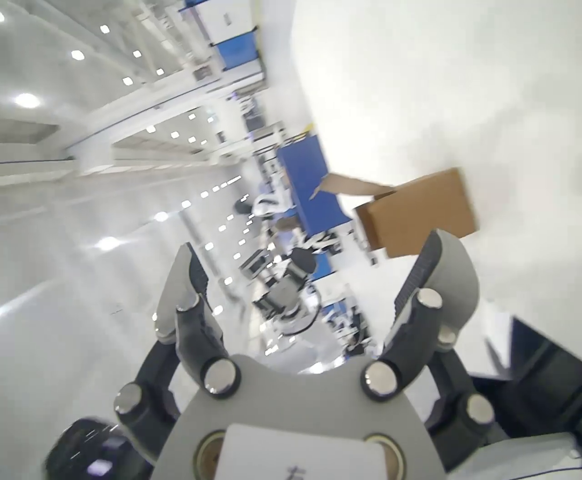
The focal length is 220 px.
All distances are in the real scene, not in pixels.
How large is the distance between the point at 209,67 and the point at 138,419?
6.432m

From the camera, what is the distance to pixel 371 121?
403 mm

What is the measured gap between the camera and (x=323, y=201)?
1519 mm

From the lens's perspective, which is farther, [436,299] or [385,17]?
[385,17]

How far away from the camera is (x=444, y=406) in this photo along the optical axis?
6.5 cm

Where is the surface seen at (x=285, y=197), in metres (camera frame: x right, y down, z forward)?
(-0.167, -0.391, 2.494)

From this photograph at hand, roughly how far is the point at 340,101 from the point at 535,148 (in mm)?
420

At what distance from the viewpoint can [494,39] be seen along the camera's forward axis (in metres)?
0.161

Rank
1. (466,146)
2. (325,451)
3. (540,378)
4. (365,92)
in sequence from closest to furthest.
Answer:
(325,451), (466,146), (365,92), (540,378)

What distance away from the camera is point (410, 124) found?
11.95 inches

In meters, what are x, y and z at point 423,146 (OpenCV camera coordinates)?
(0.166, -0.117, 0.294)

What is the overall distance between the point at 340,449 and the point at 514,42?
10.41 inches

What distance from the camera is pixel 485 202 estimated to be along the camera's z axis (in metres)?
0.235

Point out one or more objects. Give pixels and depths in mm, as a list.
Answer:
- carton [418,219]: 265 mm

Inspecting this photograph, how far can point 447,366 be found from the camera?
0.074 metres

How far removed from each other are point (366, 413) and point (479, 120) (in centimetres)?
26.7

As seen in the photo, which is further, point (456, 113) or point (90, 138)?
point (90, 138)

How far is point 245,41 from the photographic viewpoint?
15.912ft
